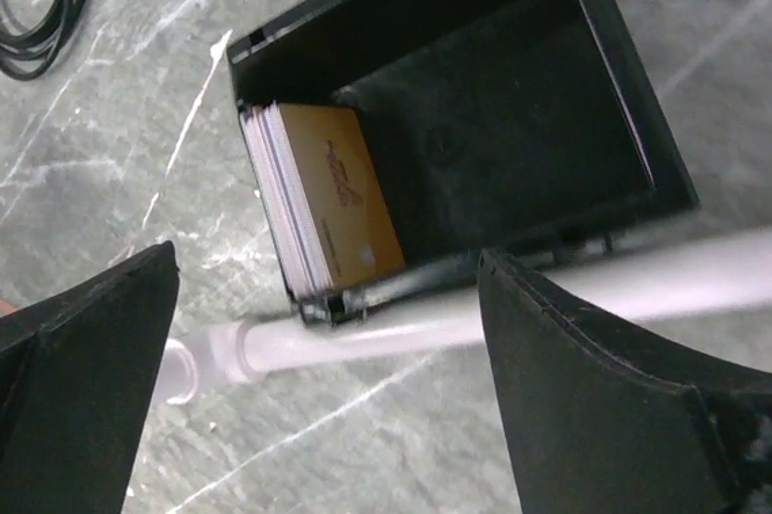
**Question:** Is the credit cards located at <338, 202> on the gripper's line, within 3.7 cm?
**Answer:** no

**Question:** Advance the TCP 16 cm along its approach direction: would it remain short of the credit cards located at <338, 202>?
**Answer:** no

